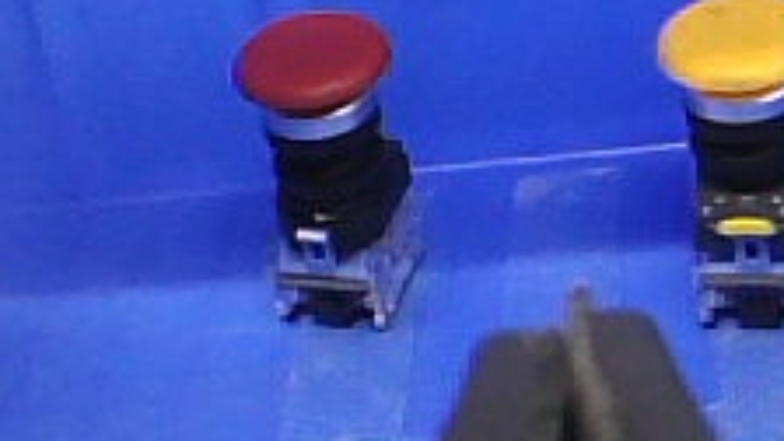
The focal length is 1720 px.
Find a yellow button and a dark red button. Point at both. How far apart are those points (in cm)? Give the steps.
Yellow button: pixel (736, 40), depth ≈ 40.4 cm
Dark red button: pixel (309, 64), depth ≈ 42.0 cm
Difference across the image ≈ 10.3 cm
Depth difference = 42.0 − 40.4 = 1.6 cm
Distance = √(difference across the image² + depth difference²) = √(10.3² + 1.6²) = 10.4 cm
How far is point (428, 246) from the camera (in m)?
0.48
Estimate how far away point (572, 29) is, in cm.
48.4
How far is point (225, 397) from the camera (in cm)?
43.5
